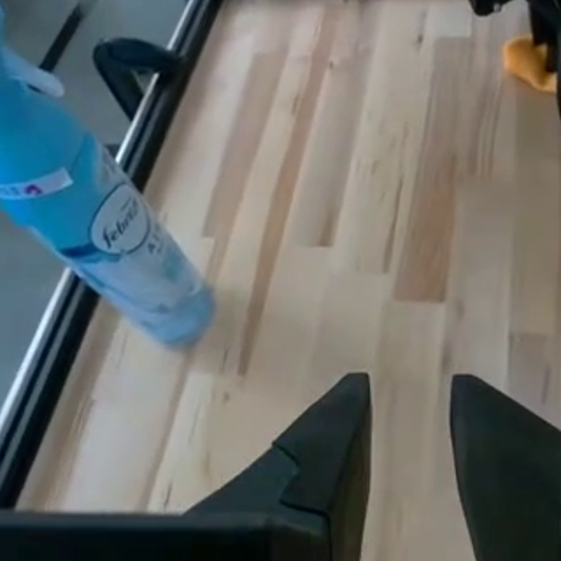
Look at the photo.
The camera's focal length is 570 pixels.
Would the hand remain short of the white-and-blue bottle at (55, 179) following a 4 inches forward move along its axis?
Yes
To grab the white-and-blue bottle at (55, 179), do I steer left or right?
Left
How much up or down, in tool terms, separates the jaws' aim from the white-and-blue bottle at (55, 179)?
0.8 inches up
